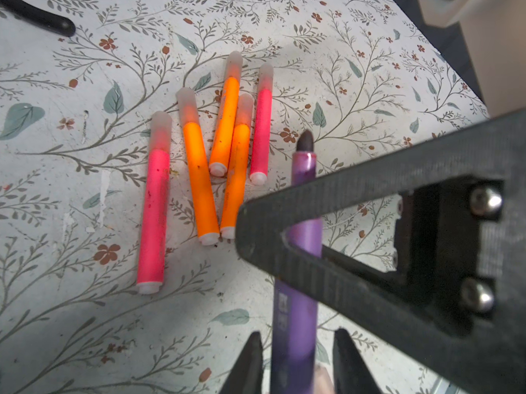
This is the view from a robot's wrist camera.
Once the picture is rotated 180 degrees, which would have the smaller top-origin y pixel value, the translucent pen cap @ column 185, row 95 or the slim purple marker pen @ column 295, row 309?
the slim purple marker pen
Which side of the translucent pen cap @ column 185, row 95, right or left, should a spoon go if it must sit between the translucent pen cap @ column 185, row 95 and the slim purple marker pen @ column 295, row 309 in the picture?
right
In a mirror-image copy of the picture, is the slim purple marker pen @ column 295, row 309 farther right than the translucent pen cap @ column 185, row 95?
no
